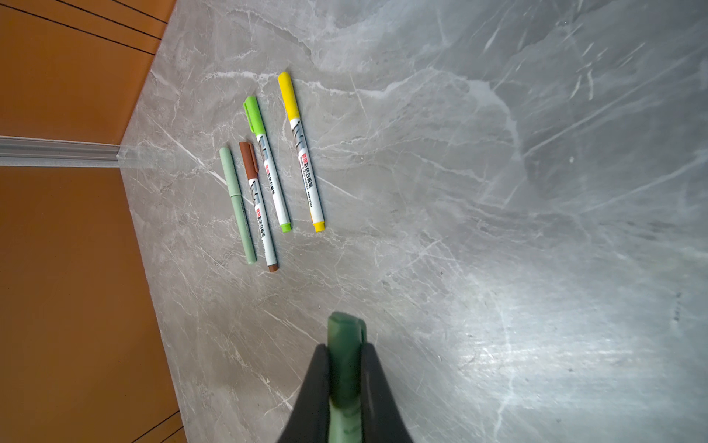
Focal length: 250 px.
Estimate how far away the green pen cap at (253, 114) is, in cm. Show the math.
Physical size ≈ 4.0 cm
Opposite edges: (248, 97), (259, 134)
Size in the image = sqrt((259 - 248)^2 + (134 - 97)^2) = 39 px
Distance = focal length * physical size / size in the image = 250 * 4.0 / 39 = 25.6 cm
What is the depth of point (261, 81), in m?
0.27
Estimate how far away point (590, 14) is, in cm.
11.9
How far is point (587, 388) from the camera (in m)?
0.14
